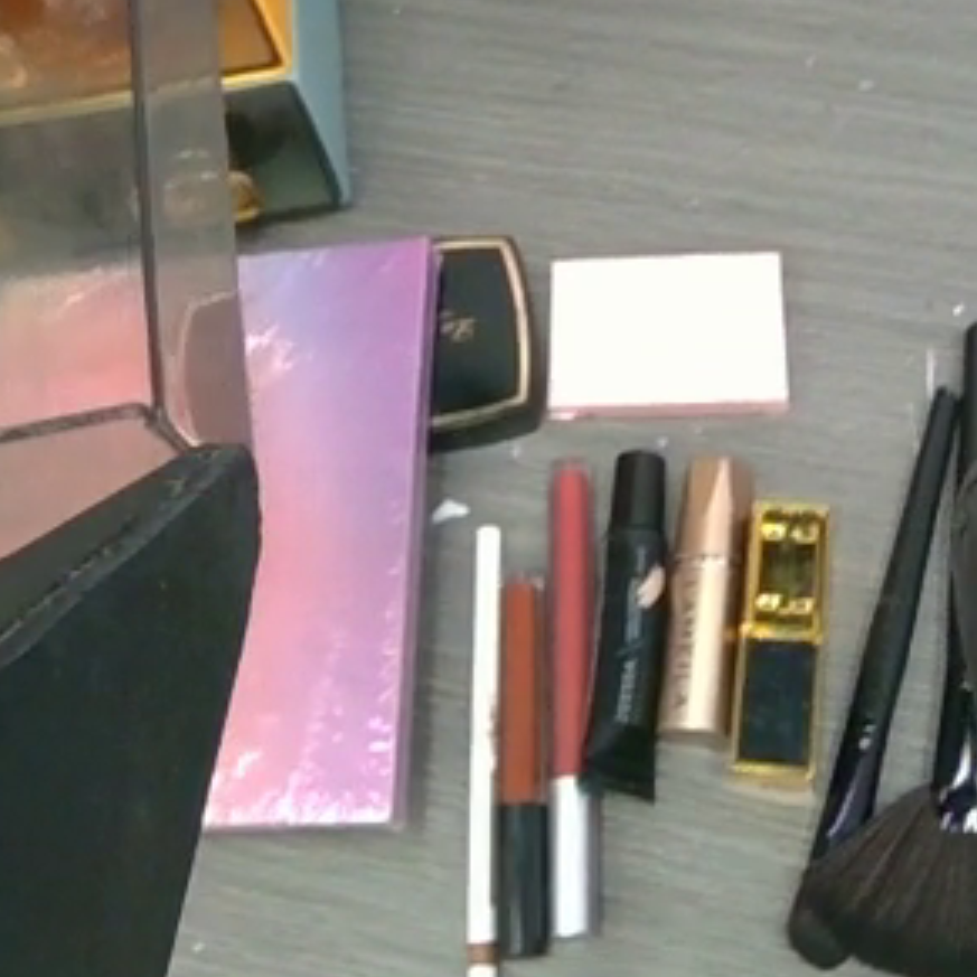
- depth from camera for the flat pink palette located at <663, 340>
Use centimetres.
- around 44.9 cm
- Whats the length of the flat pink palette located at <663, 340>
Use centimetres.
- around 7.4 cm
